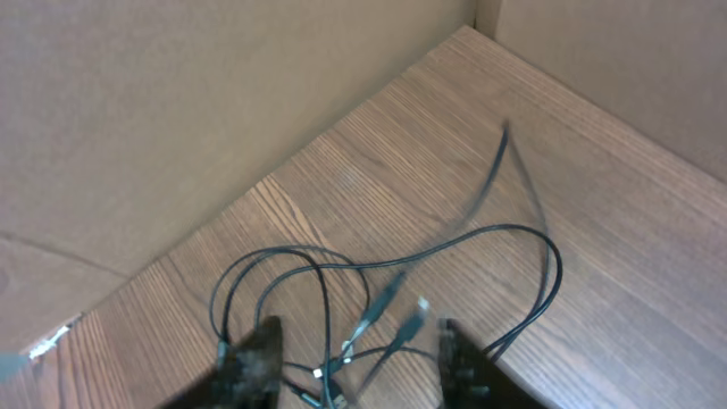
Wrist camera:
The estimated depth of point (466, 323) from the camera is 39.2 centimetres.
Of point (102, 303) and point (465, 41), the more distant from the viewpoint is point (465, 41).
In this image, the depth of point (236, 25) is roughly 35.1 centimetres.
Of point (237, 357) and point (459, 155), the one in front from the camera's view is point (237, 357).
